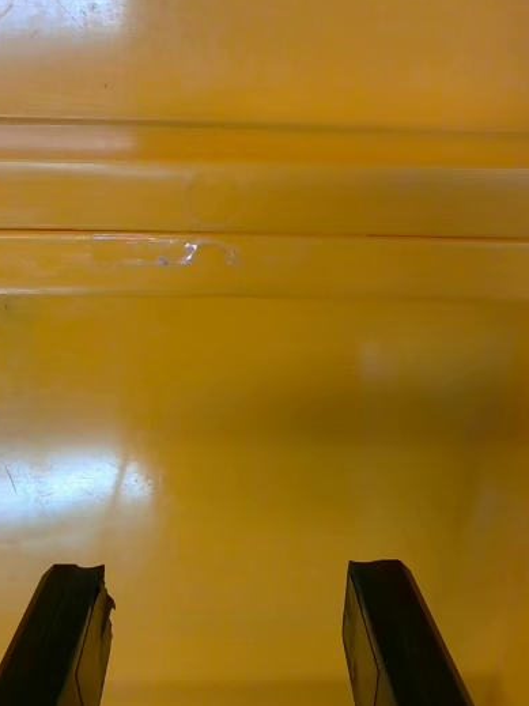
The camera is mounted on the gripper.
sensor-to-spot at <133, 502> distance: 0.22 m
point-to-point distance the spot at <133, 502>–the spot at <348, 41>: 0.18 m
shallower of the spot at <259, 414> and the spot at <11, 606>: The spot at <259, 414>
